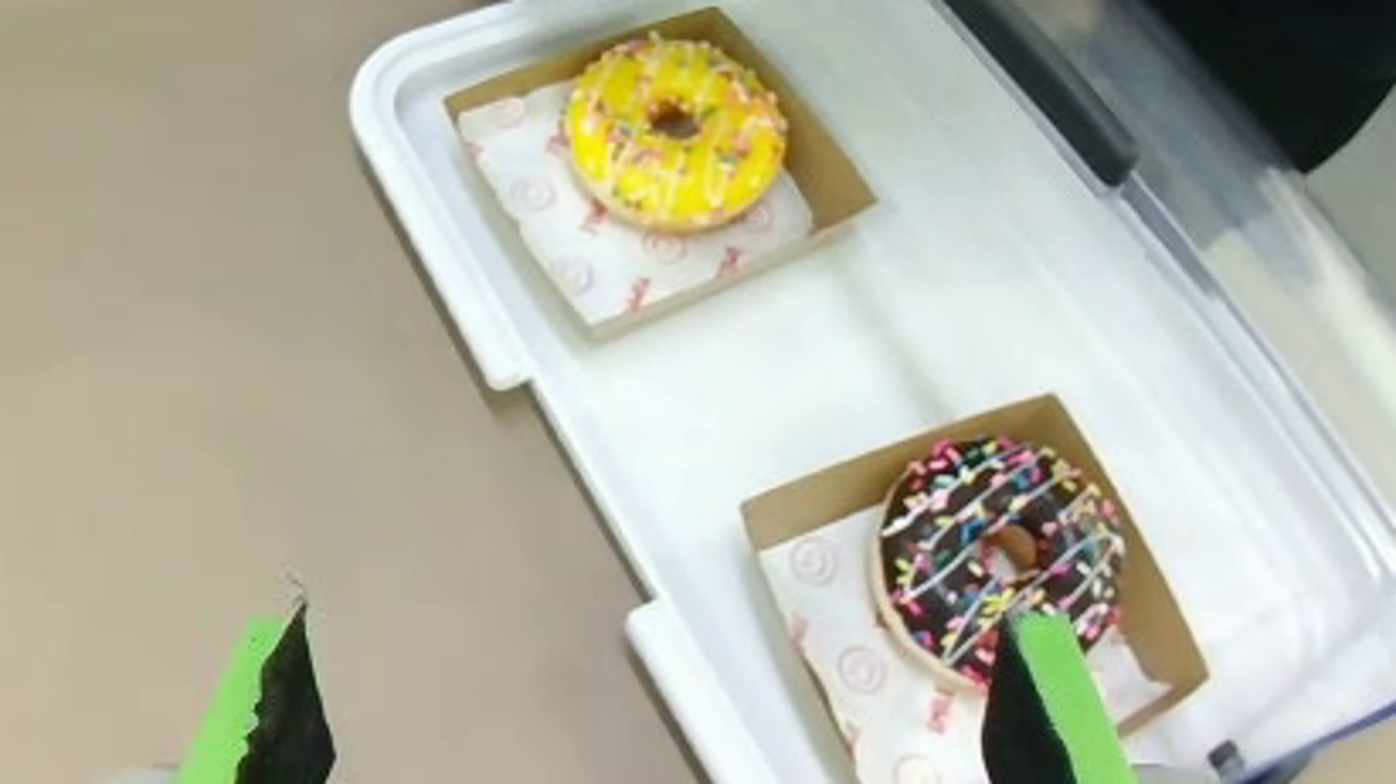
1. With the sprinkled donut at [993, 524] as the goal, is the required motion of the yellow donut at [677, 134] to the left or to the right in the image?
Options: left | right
right
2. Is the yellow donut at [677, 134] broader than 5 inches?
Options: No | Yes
No
